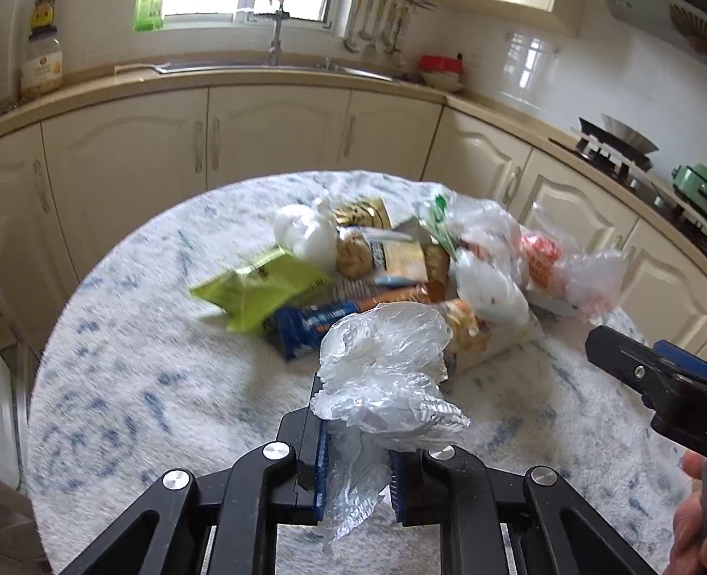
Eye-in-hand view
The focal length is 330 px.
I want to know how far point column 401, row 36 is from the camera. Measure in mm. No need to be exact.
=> Around 1359 millimetres.
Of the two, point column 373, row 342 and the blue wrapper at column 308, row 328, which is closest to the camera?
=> Point column 373, row 342 is nearer.
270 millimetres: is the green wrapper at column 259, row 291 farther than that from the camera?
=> no
